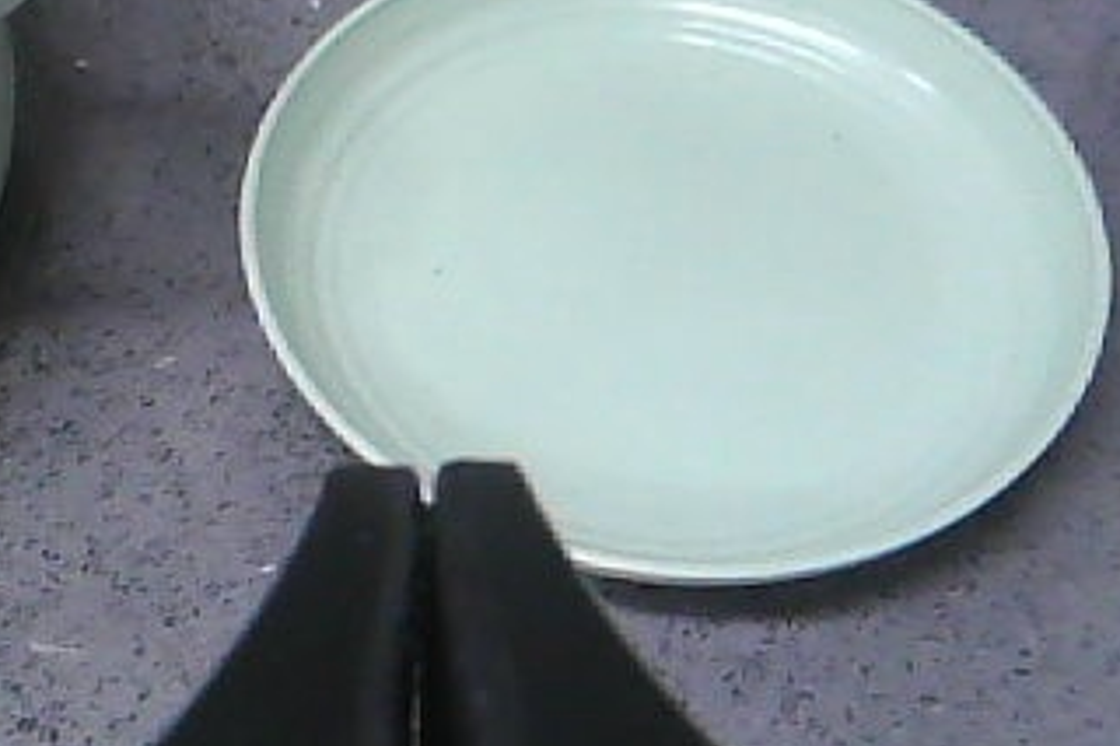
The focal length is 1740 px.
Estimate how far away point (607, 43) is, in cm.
45.3
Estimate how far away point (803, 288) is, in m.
0.404
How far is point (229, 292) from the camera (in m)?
0.415
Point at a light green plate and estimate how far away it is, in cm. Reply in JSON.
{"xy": [684, 222], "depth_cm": 41.9}
